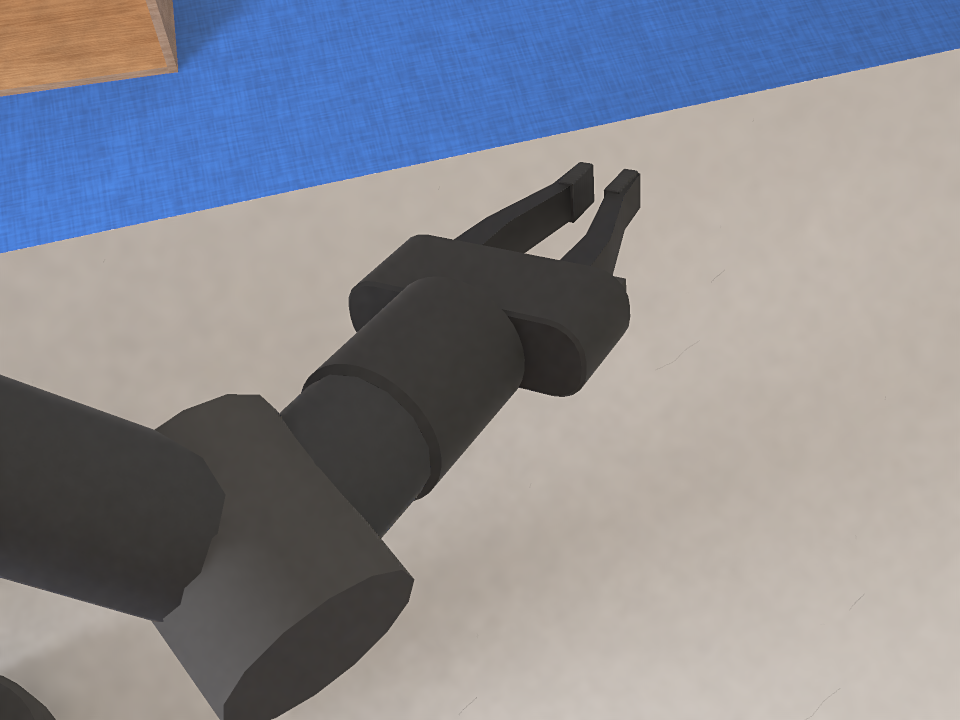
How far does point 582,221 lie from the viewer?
80.5cm

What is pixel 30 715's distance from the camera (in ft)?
2.031

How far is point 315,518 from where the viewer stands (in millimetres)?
393

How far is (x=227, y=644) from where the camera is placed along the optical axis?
0.375 metres

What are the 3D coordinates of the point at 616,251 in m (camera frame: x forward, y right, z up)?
(0.584, 0.064, 0.051)

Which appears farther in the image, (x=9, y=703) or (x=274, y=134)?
(x=274, y=134)

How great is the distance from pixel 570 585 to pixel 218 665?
0.335 m

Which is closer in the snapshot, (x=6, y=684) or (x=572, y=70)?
(x=6, y=684)

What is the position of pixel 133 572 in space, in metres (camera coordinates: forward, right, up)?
(0.376, -0.104, -0.064)

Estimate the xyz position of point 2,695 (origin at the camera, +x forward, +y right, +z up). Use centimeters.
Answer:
(62.4, -23.8, -16.7)

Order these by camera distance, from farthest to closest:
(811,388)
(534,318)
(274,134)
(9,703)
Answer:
(274,134)
(811,388)
(9,703)
(534,318)

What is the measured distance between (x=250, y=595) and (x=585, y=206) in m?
0.319

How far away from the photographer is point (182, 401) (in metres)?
0.743

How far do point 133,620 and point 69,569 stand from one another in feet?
1.067

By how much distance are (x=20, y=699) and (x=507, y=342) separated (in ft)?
1.063

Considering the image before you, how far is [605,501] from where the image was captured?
710 mm

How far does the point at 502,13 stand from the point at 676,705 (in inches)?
60.89

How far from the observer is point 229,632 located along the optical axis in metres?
0.375

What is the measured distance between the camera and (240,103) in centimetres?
192.4

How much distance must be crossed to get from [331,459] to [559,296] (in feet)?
0.438

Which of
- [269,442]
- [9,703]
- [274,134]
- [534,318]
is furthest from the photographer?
[274,134]

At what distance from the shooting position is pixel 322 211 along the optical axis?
810 mm
